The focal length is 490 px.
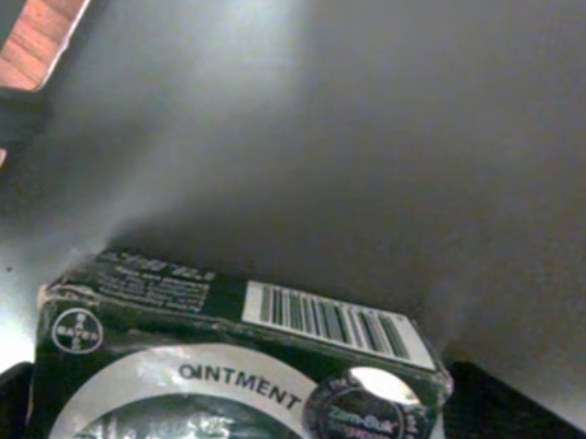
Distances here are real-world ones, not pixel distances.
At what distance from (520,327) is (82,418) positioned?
0.261ft

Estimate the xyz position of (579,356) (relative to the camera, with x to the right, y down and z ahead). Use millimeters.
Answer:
(54, 26, 98)

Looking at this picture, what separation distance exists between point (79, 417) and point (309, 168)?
5.7cm

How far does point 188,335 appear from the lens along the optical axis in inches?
2.80

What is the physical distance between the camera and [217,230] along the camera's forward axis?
94 mm

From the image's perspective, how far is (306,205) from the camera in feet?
0.306

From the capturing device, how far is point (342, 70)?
8.9 cm

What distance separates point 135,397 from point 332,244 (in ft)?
0.145

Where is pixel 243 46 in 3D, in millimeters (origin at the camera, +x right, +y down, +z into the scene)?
(-9, -31, 89)

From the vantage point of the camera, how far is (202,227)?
94 millimetres

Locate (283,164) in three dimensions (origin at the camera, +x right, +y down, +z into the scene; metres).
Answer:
(-0.002, -0.010, 0.092)

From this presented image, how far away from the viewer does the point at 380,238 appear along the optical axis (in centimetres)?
9.4

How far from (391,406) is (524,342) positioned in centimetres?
3.8

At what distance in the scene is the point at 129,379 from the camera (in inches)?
2.82

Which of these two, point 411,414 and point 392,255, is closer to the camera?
point 411,414

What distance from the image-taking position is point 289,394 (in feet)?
0.239

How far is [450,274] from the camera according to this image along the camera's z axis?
9.5cm

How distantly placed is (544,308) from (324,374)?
49 millimetres

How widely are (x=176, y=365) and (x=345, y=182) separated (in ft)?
0.146
